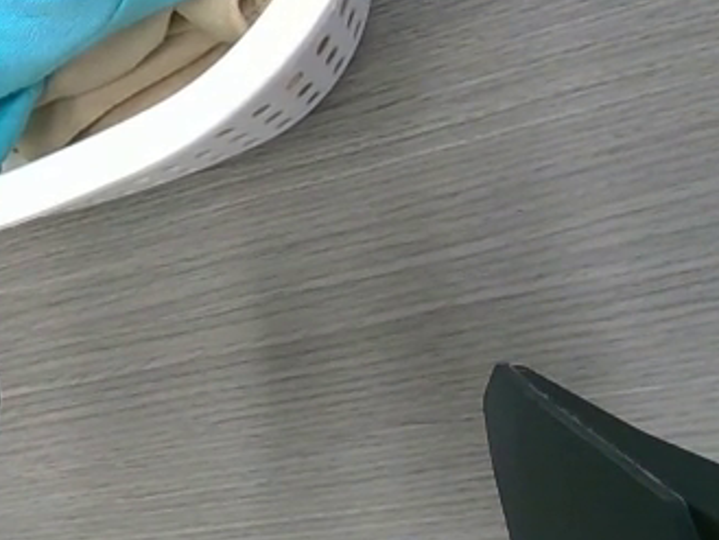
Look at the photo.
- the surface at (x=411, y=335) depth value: 251 mm
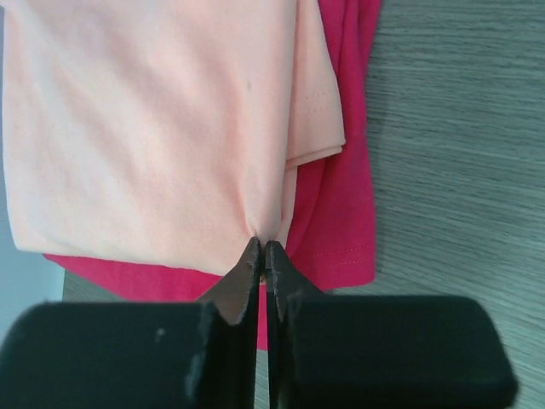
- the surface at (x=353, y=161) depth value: 172 mm
